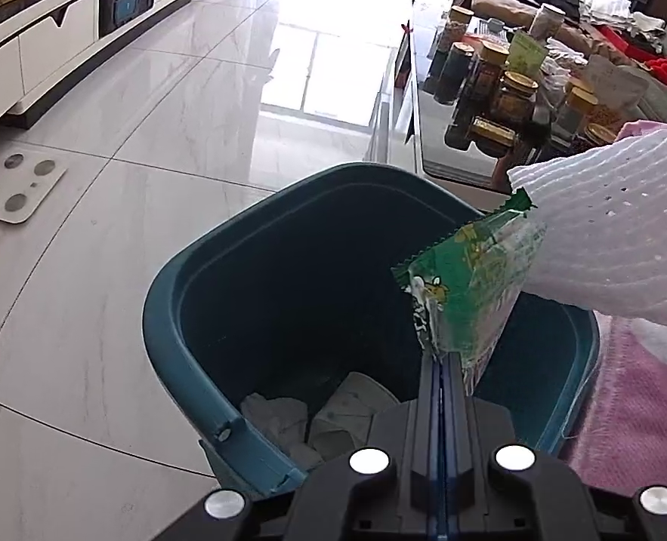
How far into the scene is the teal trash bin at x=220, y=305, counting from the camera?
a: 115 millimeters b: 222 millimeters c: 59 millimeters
b
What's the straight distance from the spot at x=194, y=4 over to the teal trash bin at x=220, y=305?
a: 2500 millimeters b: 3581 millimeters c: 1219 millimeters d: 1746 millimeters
a
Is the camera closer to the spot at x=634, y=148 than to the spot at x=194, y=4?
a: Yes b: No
a
